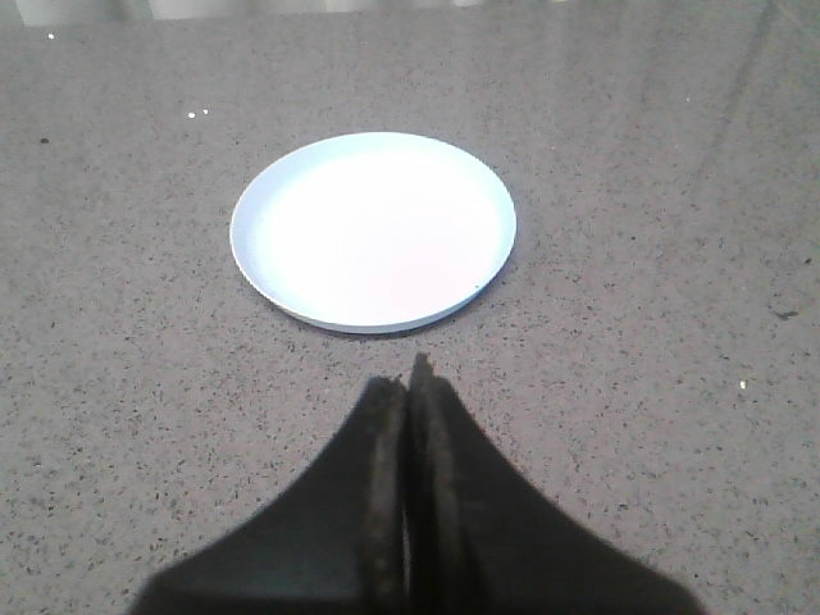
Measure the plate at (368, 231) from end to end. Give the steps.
Actual size ≈ 18.1 cm
Endpoints: (229, 232), (514, 232)
Size in the image = 514 - 229 = 285 px
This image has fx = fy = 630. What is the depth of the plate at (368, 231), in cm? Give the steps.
Depth = focal length * actual size / size in the image = 630 * 18.1 / 285 = 40.0 cm
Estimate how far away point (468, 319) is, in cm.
37.7
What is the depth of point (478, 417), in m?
0.332
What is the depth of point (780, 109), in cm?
52.0
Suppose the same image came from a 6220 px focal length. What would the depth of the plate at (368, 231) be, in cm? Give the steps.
Depth = focal length * actual size / size in the image = 6220 * 18.1 / 285 = 395.0 cm
